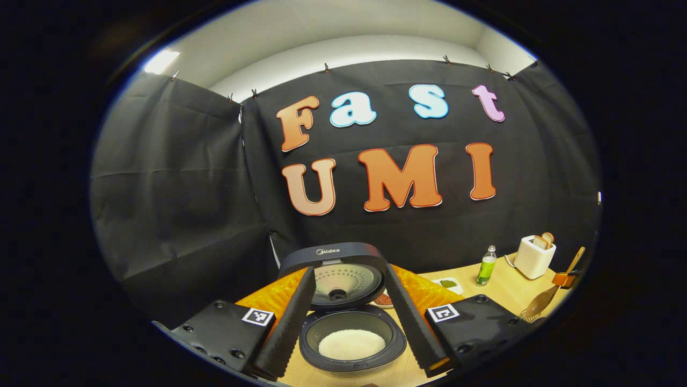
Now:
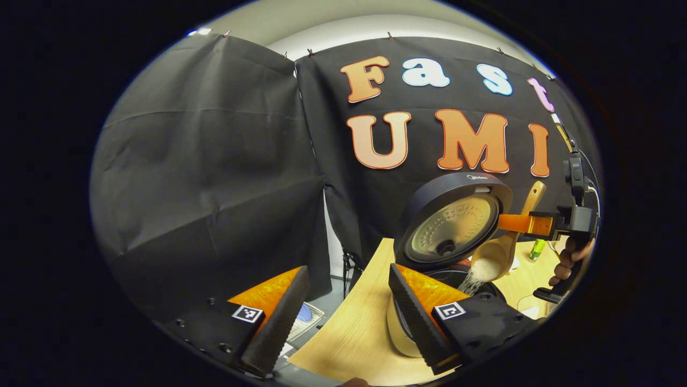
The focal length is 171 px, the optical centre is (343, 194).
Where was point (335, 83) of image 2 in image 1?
[272, 129]
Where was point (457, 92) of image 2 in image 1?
[382, 127]
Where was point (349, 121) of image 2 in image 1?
[283, 171]
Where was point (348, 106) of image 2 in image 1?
[282, 155]
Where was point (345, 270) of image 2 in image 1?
hidden
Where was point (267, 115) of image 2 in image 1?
[209, 170]
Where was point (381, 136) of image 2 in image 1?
[311, 185]
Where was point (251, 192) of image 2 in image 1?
[201, 242]
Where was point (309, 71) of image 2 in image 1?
[252, 114]
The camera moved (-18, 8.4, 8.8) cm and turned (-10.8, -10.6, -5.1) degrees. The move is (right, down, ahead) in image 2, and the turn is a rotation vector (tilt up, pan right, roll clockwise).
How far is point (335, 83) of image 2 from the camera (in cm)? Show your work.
Match in image 1: (272, 129)
Lens distortion: too large to triangulate
Depth ≈ 80.9 cm
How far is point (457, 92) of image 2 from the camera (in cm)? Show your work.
Match in image 1: (382, 127)
Lens distortion: too large to triangulate
Depth ≈ 52.2 cm
